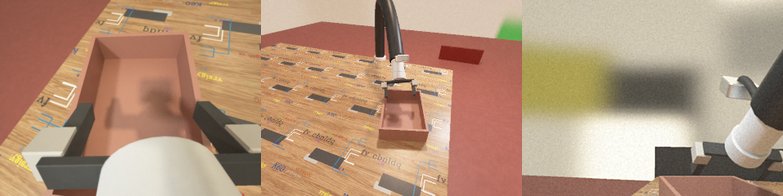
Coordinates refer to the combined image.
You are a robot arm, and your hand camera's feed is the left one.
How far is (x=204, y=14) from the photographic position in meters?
0.322

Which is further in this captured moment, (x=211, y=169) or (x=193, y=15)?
(x=193, y=15)

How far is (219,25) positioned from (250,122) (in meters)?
0.228

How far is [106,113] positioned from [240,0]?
44.4cm

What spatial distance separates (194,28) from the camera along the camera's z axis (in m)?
0.302

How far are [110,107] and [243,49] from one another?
28.9 centimetres

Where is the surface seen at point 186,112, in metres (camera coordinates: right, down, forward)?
(0.083, 0.021, 0.192)

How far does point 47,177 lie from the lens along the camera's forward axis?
70 mm

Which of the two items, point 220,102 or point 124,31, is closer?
point 220,102

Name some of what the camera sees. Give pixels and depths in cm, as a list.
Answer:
- bin [137,93]: 23.4 cm

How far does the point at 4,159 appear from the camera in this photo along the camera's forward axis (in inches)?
8.00

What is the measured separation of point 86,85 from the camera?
19.9 centimetres

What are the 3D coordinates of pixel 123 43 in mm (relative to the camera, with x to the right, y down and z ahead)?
(-12, -100, 239)

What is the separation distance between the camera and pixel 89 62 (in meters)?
0.209

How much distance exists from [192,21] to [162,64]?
0.156 meters

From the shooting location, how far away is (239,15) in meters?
0.310

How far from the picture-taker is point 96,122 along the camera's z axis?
215 millimetres

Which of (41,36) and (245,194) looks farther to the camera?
(41,36)
